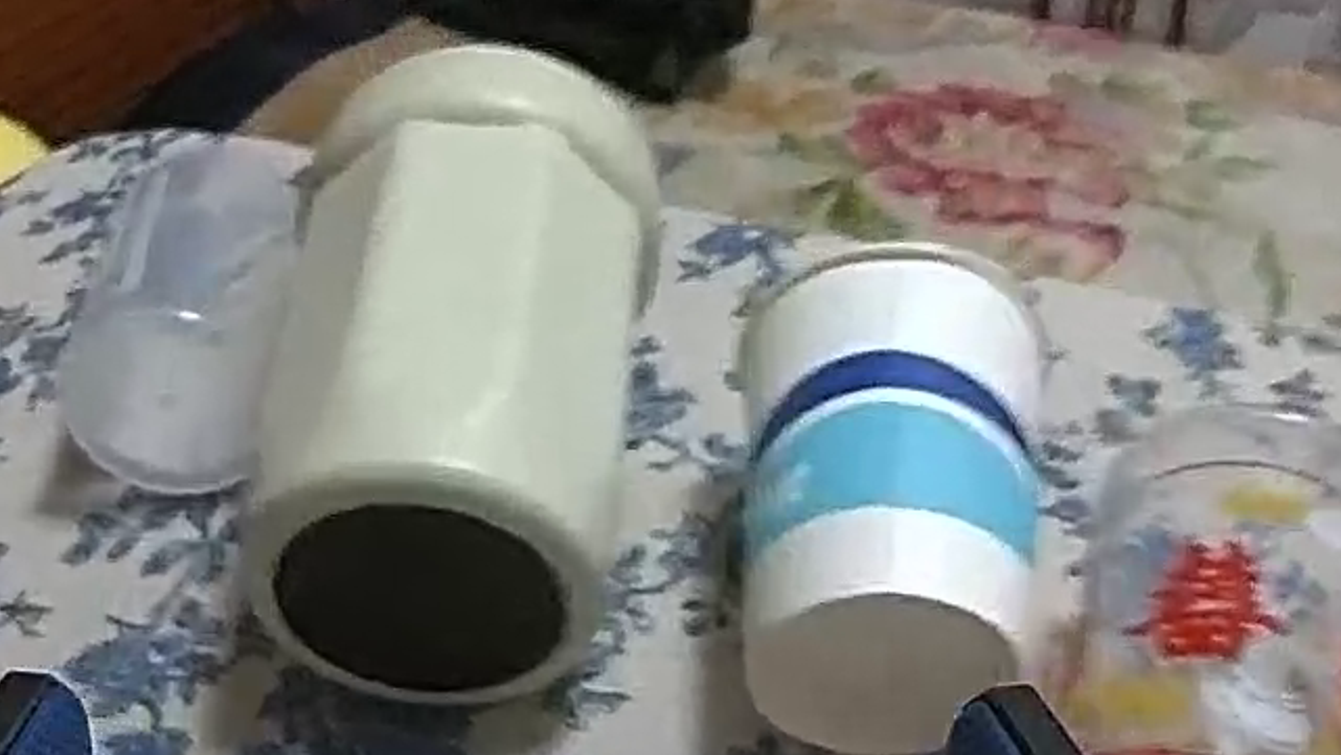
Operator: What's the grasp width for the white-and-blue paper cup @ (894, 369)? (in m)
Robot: The white-and-blue paper cup @ (894, 369): about 0.055 meters.
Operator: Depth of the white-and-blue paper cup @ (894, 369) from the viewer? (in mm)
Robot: It's about 237 millimeters away.
